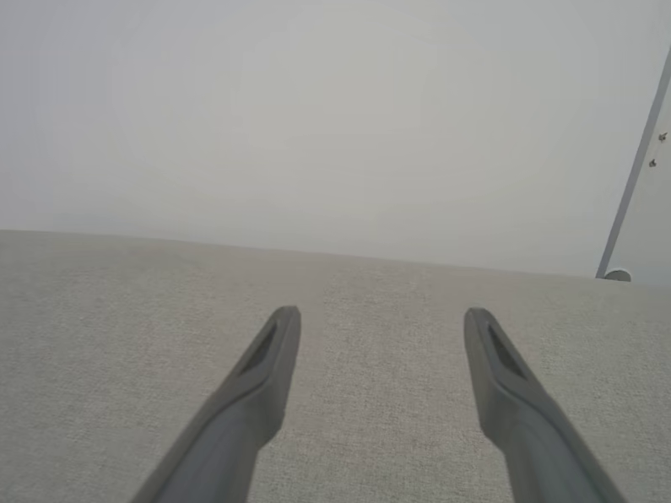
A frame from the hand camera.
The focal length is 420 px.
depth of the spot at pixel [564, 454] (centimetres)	6.3
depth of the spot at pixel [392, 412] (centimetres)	26.7
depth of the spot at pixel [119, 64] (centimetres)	62.7
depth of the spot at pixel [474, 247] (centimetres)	62.2
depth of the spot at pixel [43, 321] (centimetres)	37.6
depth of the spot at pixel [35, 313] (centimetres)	38.7
